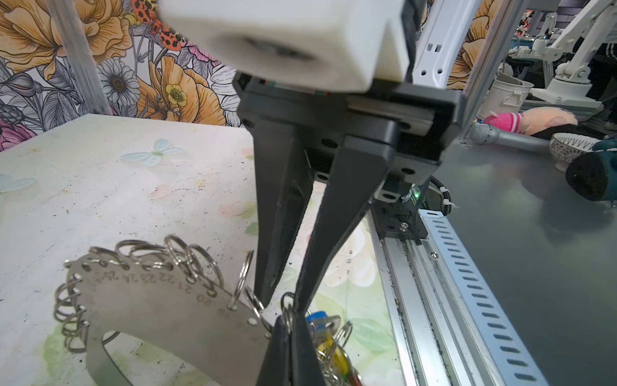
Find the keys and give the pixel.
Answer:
[318,317]

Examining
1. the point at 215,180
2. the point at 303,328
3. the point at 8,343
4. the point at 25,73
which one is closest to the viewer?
the point at 303,328

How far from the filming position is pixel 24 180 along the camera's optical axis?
38.0cm

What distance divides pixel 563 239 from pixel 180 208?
584 millimetres

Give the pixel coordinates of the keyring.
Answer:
(163, 311)

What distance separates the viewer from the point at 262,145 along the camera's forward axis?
0.104 metres

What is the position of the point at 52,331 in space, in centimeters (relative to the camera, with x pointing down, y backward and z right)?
(12.2, -21.4, -24.2)

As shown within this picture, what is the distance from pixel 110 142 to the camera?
0.506 meters

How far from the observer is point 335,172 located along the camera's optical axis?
9.7 centimetres

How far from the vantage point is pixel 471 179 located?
1.694 ft

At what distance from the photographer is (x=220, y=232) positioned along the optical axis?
33.5 centimetres

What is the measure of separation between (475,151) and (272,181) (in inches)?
26.56

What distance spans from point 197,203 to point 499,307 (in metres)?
0.415

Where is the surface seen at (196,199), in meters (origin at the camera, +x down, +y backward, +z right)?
(0.009, -0.386, -0.185)

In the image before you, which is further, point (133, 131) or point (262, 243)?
point (133, 131)

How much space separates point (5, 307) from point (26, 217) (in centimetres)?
15.2

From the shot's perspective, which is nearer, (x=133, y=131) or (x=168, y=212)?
(x=168, y=212)

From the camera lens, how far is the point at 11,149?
44.7 centimetres

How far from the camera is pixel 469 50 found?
0.593 meters
